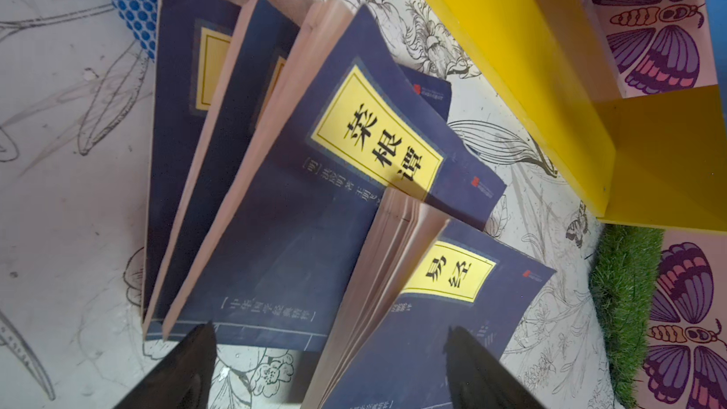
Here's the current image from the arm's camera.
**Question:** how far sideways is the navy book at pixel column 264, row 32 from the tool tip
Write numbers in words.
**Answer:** left: two centimetres

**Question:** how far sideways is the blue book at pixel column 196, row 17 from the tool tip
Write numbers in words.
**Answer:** left: five centimetres

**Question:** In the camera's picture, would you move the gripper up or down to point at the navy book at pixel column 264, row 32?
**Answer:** up

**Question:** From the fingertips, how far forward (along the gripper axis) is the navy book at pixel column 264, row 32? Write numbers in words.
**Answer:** seven centimetres

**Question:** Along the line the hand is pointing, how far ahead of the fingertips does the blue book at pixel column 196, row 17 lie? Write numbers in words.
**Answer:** seven centimetres

